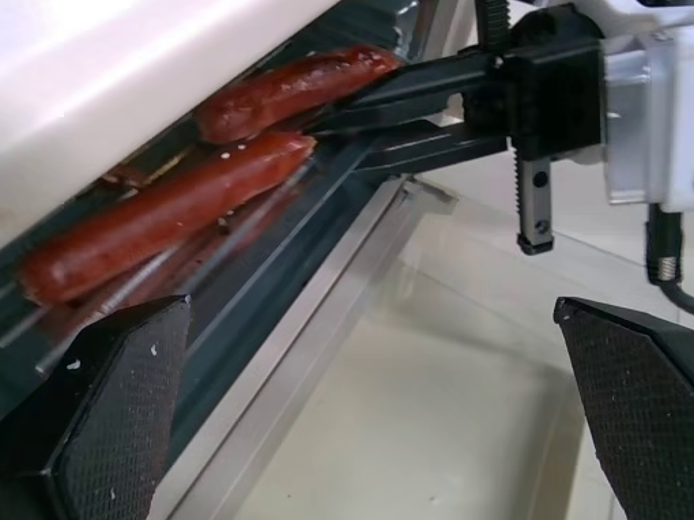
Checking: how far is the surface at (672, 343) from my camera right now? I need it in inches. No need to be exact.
approximately 3 in
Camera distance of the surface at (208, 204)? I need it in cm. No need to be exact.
approximately 16 cm
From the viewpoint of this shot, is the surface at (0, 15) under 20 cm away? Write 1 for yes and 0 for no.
1
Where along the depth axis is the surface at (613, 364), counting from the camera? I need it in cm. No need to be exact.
approximately 8 cm
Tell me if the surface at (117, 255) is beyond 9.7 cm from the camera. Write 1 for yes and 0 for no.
1
